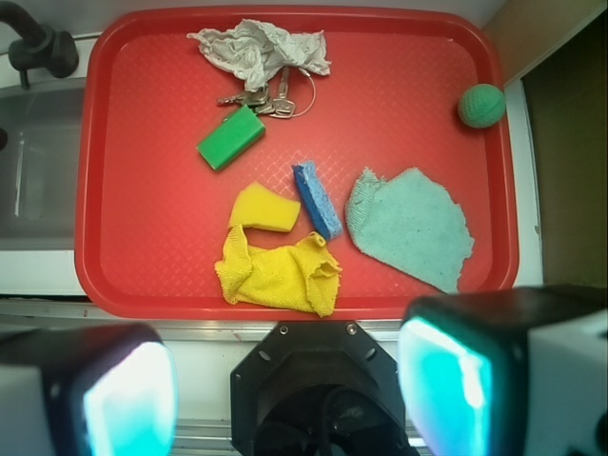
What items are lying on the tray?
cloths, sponges, keys, a green block, a green ball
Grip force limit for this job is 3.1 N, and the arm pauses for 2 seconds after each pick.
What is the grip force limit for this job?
The grip force limit is 3.1 N.
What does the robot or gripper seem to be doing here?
picking up or sorting small items
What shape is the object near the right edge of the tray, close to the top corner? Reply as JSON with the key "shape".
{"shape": "sphere"}
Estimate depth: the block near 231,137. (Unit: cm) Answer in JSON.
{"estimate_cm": 28.1}
